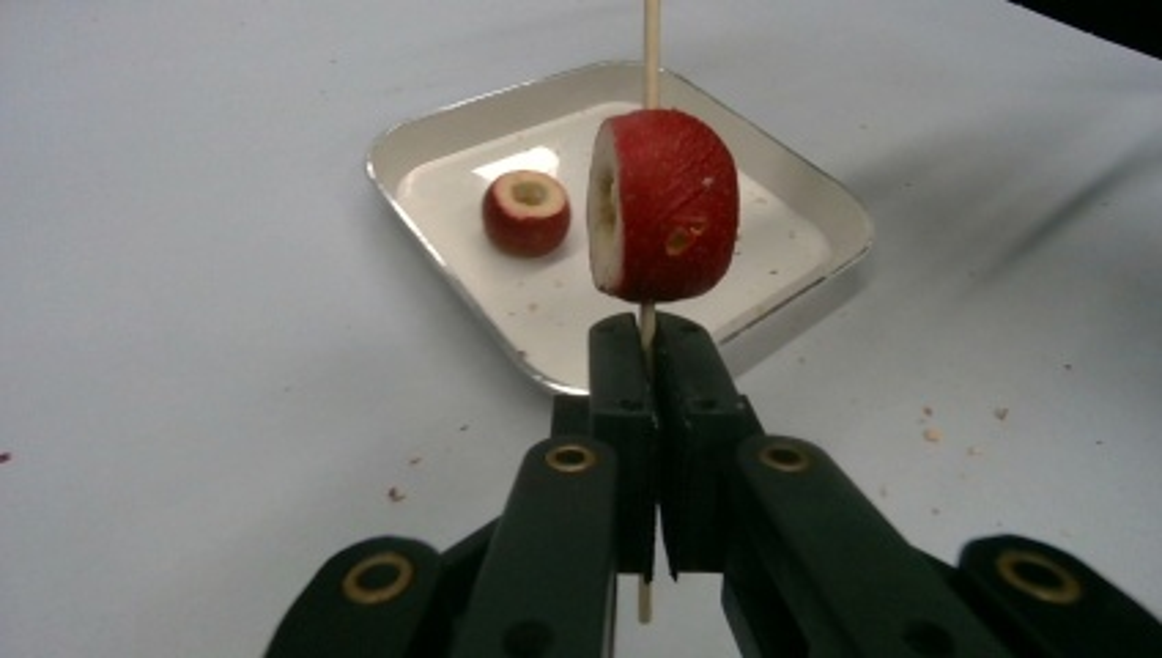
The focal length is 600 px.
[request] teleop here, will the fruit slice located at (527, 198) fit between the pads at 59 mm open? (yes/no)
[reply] yes
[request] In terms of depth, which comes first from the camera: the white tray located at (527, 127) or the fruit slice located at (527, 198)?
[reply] the fruit slice
